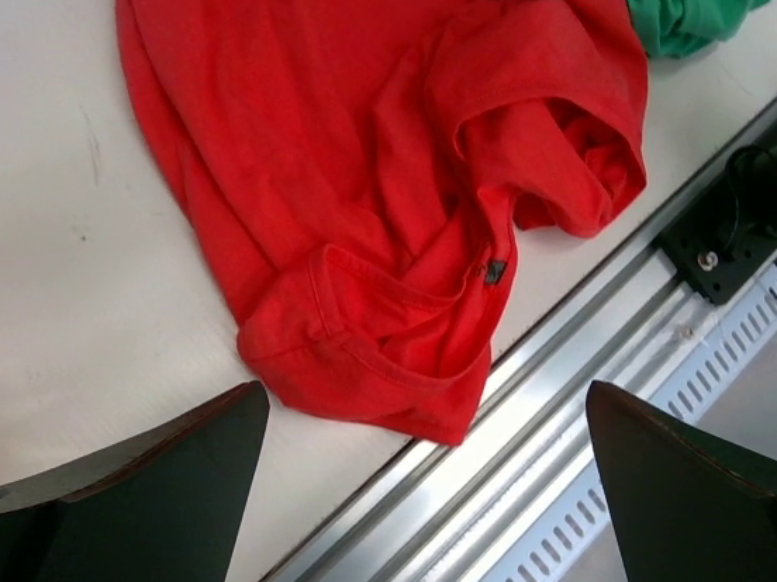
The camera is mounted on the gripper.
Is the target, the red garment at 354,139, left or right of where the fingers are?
left
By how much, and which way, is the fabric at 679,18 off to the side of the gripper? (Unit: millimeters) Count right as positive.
+163
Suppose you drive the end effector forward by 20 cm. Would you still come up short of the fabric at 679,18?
yes
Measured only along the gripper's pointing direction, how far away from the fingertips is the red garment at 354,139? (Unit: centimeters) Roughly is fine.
21
